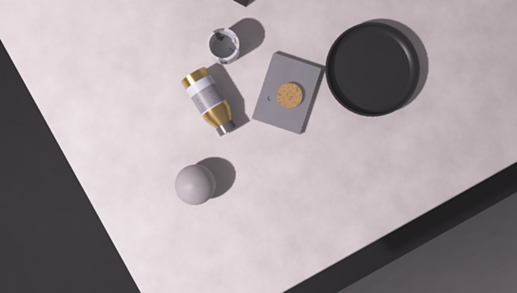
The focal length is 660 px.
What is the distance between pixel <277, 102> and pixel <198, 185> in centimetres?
18.0
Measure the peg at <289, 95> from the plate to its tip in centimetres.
0.7
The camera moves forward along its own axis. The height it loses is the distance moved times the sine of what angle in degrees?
90
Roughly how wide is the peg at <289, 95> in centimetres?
3.9
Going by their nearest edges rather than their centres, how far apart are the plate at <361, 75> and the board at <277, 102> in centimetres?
0.6
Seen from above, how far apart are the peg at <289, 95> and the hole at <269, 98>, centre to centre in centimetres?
3.1
